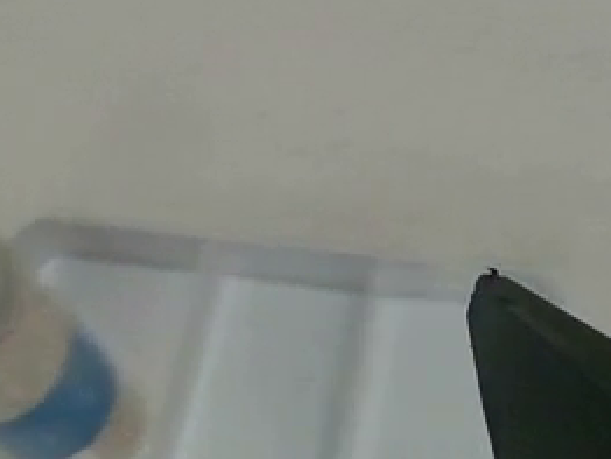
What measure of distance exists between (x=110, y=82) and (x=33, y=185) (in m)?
0.08

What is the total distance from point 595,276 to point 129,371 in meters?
0.22

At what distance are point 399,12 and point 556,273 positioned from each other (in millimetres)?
181

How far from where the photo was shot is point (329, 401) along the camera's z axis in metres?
0.41

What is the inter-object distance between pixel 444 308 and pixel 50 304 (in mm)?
183

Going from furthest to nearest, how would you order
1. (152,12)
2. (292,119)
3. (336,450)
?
(152,12) > (292,119) > (336,450)

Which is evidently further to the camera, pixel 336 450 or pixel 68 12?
pixel 68 12

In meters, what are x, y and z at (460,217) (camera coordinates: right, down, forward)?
(0.074, -0.006, 0.450)

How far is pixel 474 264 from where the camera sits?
17.18 inches

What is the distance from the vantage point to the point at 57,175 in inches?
20.00

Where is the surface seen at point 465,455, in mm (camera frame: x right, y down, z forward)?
(66, 94, 392)

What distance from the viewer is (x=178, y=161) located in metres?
0.50

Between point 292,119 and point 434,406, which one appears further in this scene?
point 292,119

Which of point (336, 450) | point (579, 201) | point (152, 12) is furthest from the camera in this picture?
point (152, 12)

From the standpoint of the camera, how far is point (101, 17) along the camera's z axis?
56.4 cm

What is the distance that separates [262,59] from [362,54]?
58 mm

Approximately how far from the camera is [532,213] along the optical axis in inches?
17.48

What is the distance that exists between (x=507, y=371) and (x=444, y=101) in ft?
1.20

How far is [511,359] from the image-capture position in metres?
0.13

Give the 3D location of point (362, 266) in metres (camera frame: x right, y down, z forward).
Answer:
(0.026, 0.017, 0.434)

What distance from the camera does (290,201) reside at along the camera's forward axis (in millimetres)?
472

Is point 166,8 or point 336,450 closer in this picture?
point 336,450

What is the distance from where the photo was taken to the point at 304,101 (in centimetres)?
50.2
